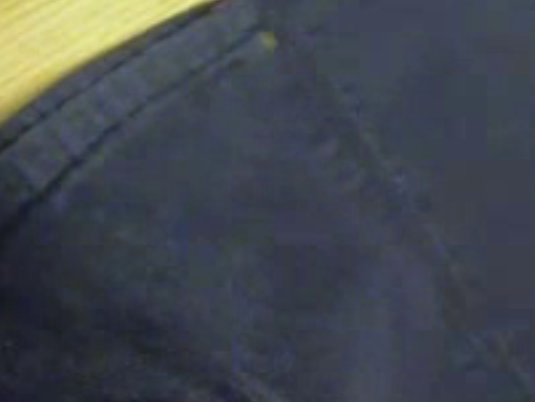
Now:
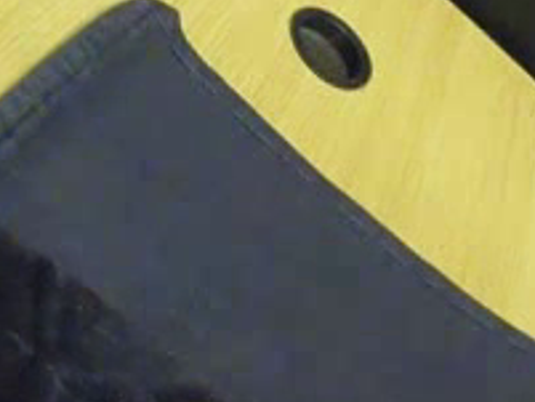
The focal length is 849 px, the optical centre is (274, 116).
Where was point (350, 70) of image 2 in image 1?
out of view
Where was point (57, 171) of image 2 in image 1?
out of view
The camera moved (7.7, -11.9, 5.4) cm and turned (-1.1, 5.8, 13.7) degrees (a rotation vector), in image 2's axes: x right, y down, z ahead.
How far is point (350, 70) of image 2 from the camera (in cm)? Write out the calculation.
In image 1: out of view, so can't triangulate
Estimated depth ≈ 48.3 cm
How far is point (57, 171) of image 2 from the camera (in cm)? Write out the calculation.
In image 1: out of view, so can't triangulate
Estimated depth ≈ 31.2 cm
